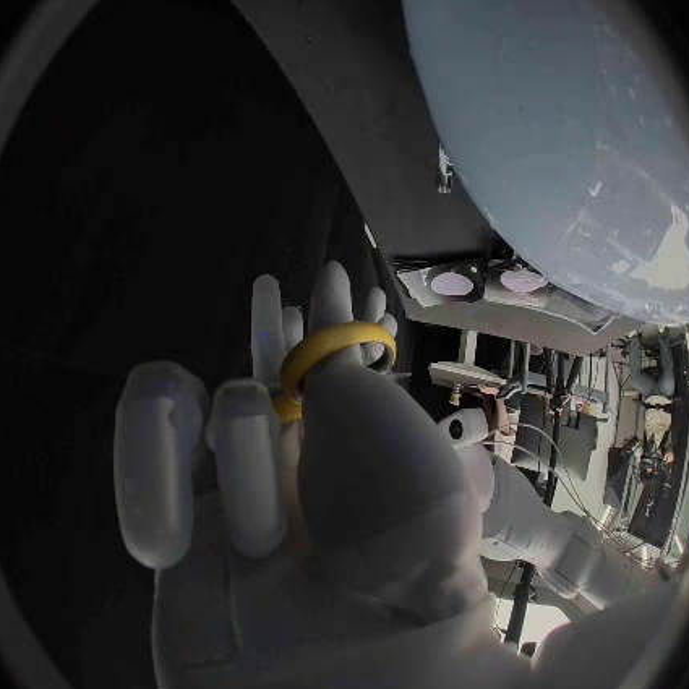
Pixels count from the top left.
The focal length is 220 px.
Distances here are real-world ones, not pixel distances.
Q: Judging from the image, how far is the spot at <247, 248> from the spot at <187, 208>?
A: roughly 6.8 inches
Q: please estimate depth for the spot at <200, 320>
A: roughly 16.3 inches
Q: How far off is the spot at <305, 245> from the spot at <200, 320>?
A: roughly 15.6 inches
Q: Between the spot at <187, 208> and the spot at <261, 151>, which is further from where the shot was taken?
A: the spot at <261, 151>
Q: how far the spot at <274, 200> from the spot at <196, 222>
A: roughly 9.5 inches
